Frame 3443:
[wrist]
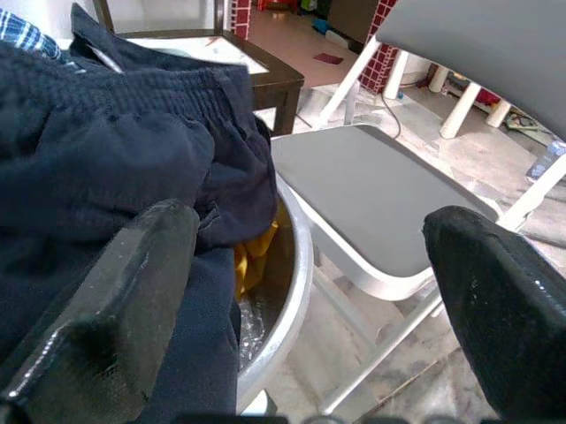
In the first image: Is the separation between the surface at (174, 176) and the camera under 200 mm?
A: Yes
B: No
A
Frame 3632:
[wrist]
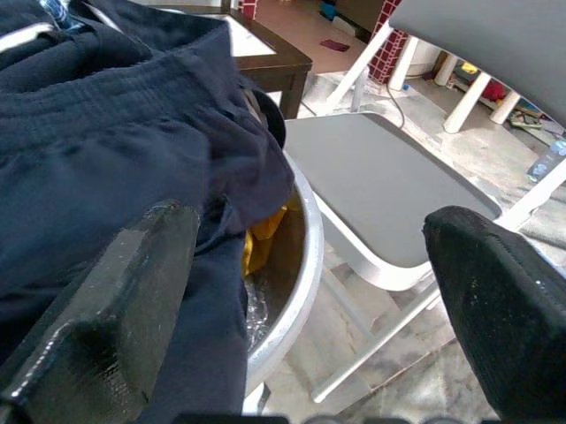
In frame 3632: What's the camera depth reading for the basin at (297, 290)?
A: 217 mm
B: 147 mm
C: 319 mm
A
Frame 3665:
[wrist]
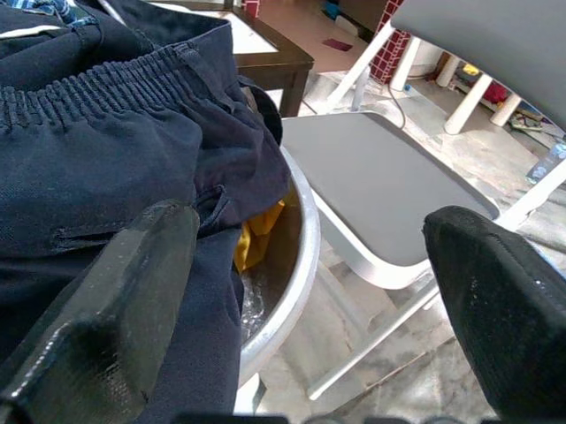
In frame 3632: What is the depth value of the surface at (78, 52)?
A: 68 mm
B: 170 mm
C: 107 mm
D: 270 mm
B
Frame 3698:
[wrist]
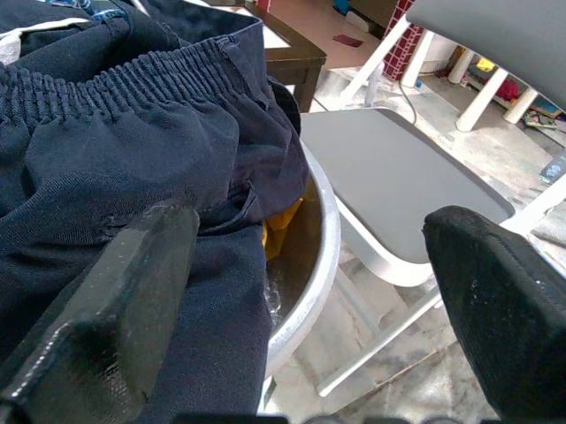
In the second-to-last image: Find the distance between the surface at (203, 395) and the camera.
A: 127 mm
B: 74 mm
A
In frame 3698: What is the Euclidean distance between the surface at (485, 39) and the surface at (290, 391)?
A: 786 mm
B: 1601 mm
A
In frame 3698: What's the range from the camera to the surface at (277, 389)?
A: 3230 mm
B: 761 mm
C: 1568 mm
B
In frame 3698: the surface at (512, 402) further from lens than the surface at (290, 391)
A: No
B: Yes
A
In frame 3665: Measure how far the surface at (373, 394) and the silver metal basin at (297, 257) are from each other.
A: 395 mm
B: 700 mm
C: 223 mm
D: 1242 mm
B
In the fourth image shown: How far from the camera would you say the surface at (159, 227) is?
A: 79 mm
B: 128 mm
A
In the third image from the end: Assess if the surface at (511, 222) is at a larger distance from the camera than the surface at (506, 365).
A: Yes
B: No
A
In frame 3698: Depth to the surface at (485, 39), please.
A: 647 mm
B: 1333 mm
A
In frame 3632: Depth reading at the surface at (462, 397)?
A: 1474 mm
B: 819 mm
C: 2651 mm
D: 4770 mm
B
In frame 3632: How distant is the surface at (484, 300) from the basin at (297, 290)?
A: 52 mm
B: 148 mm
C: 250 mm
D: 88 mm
B
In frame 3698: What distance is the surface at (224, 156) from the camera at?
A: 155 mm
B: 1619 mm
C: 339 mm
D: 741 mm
A
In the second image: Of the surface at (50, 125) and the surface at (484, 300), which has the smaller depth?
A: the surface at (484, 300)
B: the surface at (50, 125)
A
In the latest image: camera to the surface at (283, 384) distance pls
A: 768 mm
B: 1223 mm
A
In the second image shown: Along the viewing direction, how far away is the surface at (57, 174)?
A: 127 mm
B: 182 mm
A
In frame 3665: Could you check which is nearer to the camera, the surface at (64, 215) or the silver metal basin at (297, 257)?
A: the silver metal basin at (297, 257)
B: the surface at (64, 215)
B
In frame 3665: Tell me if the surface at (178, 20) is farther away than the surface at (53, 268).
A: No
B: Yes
B
